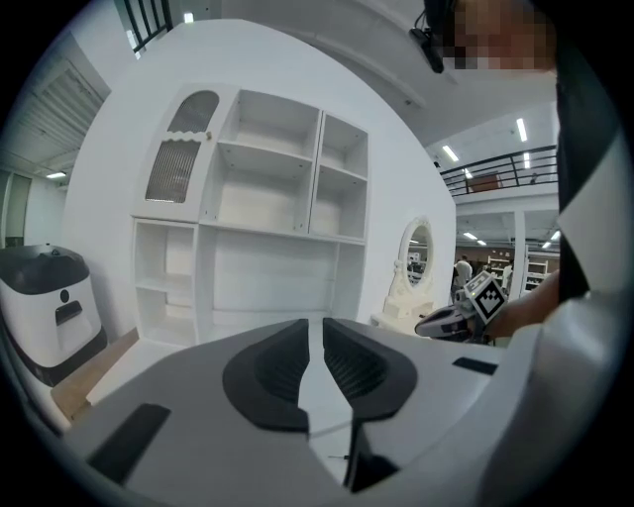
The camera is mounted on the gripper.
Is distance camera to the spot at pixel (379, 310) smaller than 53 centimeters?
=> no
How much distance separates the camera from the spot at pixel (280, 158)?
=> about 56.0 centimeters
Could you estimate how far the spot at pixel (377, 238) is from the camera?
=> about 103.0 centimeters
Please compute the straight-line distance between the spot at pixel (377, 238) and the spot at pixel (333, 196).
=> about 44.5 centimeters
